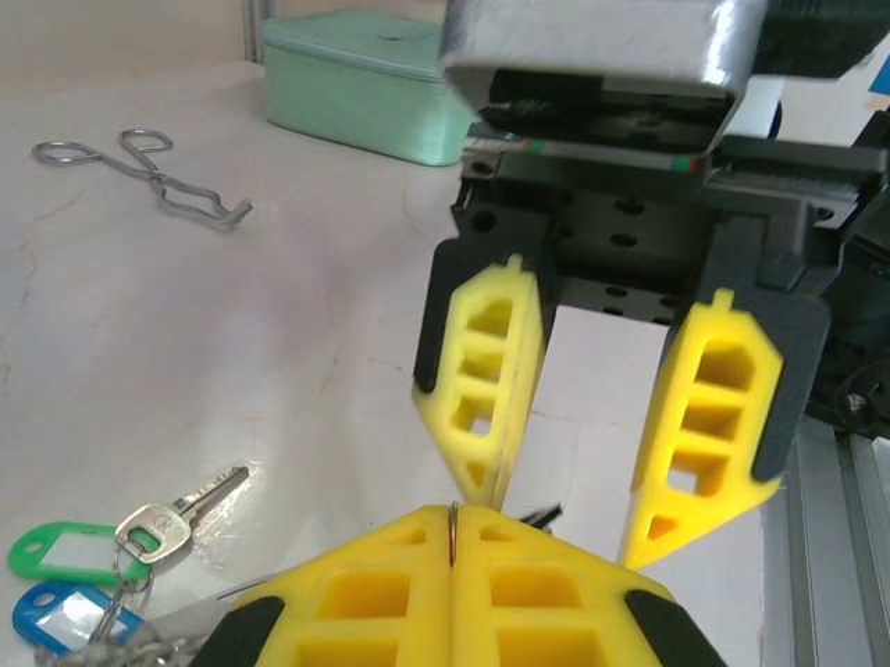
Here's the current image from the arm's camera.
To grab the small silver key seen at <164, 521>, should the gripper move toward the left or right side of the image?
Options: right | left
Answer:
left
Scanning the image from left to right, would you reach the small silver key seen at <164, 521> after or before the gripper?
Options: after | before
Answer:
before
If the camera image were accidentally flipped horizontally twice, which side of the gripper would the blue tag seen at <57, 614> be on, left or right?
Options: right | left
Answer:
left
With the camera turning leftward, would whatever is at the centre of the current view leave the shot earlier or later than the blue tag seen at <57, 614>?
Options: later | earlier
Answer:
earlier
